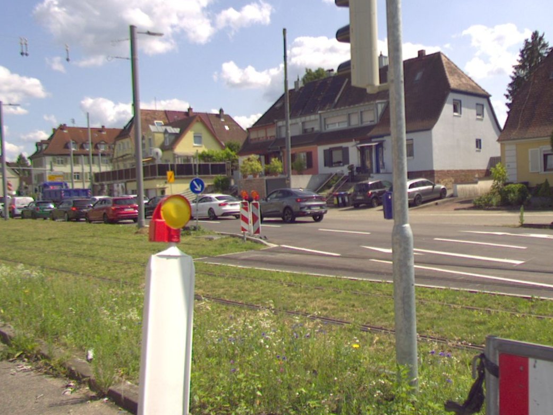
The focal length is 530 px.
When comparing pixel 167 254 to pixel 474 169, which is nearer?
pixel 167 254

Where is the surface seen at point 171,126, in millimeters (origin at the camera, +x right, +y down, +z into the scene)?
(-12658, -9845, 68309)

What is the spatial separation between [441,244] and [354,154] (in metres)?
27.1

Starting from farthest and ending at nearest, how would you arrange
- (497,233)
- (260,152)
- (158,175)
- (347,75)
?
(158,175) > (260,152) > (497,233) > (347,75)

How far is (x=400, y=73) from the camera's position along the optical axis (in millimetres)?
3678

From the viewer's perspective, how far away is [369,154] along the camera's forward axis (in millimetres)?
38657

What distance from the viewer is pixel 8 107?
141 feet

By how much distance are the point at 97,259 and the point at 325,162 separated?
2843 centimetres

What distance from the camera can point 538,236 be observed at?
13574mm

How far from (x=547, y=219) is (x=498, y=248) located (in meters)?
8.88

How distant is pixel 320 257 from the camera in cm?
1282

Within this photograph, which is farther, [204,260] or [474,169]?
[474,169]

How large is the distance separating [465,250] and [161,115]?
6995 centimetres

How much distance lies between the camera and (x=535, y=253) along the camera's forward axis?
10.5 metres

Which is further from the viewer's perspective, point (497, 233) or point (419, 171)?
point (419, 171)

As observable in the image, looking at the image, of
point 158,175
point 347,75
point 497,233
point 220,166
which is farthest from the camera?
point 220,166

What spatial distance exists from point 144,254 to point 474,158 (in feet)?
92.6

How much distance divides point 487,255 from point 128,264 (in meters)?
8.57

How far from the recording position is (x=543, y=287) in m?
7.46

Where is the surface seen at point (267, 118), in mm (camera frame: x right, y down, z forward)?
(-728, -8471, 52415)

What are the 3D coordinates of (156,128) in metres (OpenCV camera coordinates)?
(-14.02, -9.20, 66.23)

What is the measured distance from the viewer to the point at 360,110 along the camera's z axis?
3996cm

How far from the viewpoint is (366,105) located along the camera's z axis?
129 feet
